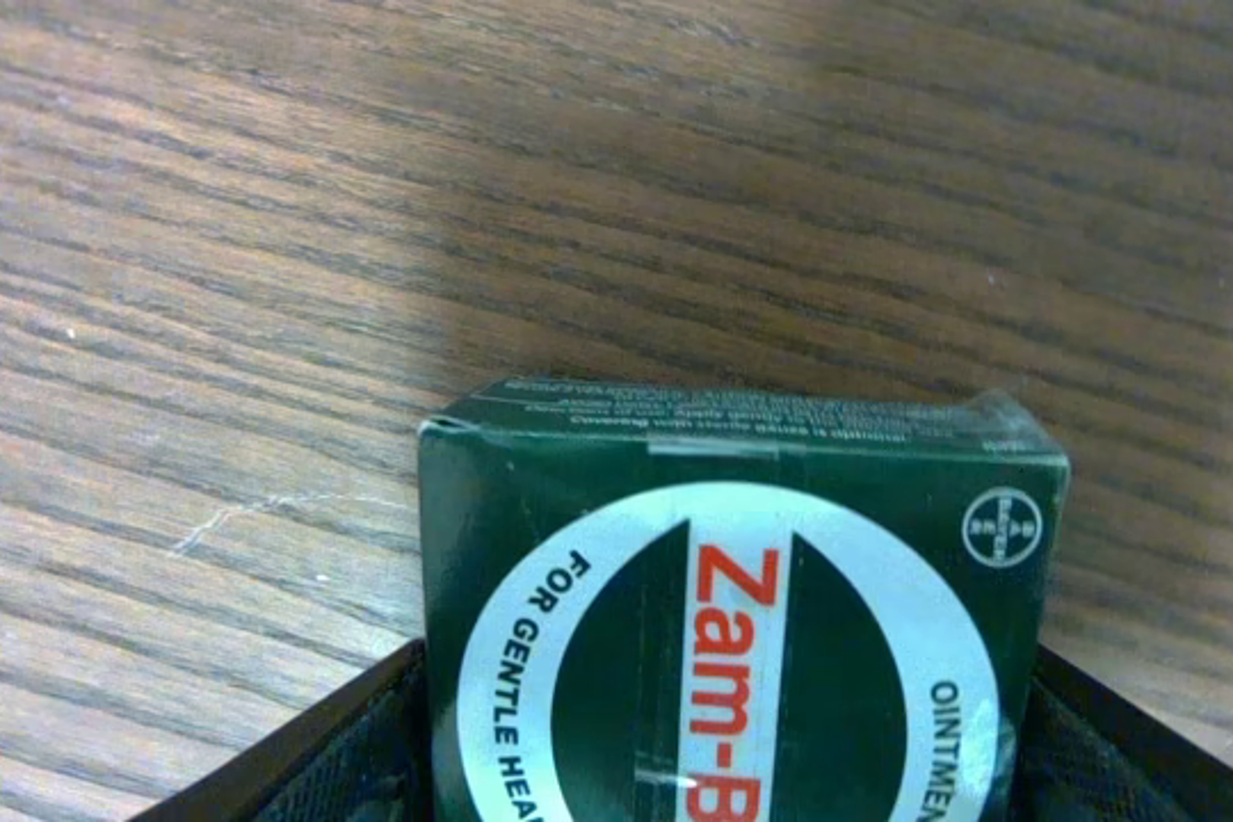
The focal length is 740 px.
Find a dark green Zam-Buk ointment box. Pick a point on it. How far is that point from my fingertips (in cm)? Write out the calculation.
Where the fingertips would meet: at (695, 675), depth ≈ 9.5 cm
Dark green Zam-Buk ointment box: at (734, 567), depth ≈ 6.9 cm
Forward = object depth - fingertip depth = 6.9 - 9.5 = -2.6 cm
Right of the fingertips ≈ 0.4 cm
Down from the fingertips ≈ -1.9 cm
Total distance = √(forward² + right² + down²) = √((-2.6)² + 0.4² + (-1.9)²) = 3.2 cm
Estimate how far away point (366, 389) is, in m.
0.100
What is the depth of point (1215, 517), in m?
0.095
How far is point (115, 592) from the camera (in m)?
0.108
